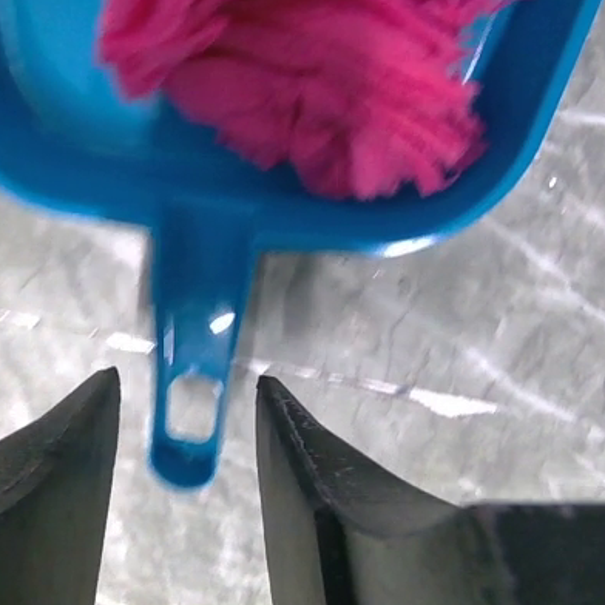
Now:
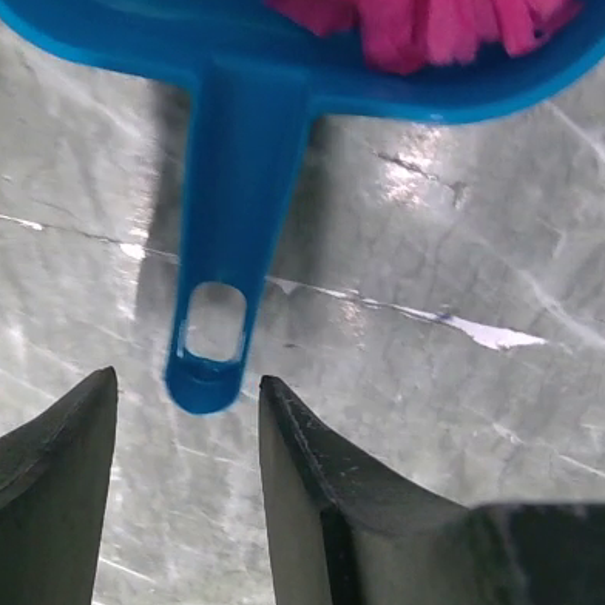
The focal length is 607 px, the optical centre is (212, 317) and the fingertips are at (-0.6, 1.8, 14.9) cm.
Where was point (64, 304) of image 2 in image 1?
[60, 387]
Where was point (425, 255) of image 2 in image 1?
[380, 338]
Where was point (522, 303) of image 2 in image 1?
[472, 377]
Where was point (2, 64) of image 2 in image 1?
out of view
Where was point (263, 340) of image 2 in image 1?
[240, 412]
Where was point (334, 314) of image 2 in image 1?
[303, 392]
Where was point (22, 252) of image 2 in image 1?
[21, 344]
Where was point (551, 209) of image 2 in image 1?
[489, 297]
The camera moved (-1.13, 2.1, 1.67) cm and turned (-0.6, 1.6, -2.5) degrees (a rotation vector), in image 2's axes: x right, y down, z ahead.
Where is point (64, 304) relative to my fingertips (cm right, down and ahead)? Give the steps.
In image 1: (60, 387)
Lens distortion: small
Without the rotation = (60, 387) rotated by (0.6, -1.6, 2.5) degrees = (39, 374)
Parallax in y = 374 − 304 = 70 px
Pixels from centre = 374 − 317 = 57 px
Depth = (focal length × move down − pixels from centre × move ahead) ÷ parallax = (607 × 2.1 − 57 × 1.67) ÷ 70 = (1274.7 − 95.19) ÷ 70 = 1179.51 ÷ 70 = 16.9 cm
Right of the camera = (x − centre x) × depth ÷ focal length = (64 − 212) × 16.9 ÷ 607 = -4.1 cm
Down from the camera = (y − centre y) × depth ÷ focal length = (304 − 317) × 16.9 ÷ 607 = -0.4 cm
Offset = (right, down, depth) − fingertips = (-4.1, -0.4, 16.9) − (-0.6, 1.8, 14.9) = (-3.5, -2.2, 2.0) cm
If I closed now, would that point be between the fingertips? no
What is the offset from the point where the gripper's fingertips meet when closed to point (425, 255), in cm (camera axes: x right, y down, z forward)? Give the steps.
In image 1: (380, 338)
Lens distortion: small
Without the rotation = (380, 338) rotated by (0.6, -1.6, 2.5) degrees = (361, 338)
Parallax in y = 338 − 255 = 83 px
Pixels from centre = 338 − 317 = 21 px
Depth = (focal length × move down − pixels from centre × move ahead) ÷ parallax = (607 × 2.1 − 21 × 1.67) ÷ 83 = (1274.7 − 35.07) ÷ 83 = 1239.63 ÷ 83 = 14.9 cm
Right of the camera = (x − centre x) × depth ÷ focal length = (425 − 212) × 14.9 ÷ 607 = 5.2 cm
Down from the camera = (y − centre y) × depth ÷ focal length = (255 − 317) × 14.9 ÷ 607 = -1.5 cm
Offset = (right, down, depth) − fingertips = (5.2, -1.5, 14.9) − (-0.6, 1.8, 14.9) = (5.8, -3.3, 0.0) cm
If I closed now, would that point be between the fingertips? no
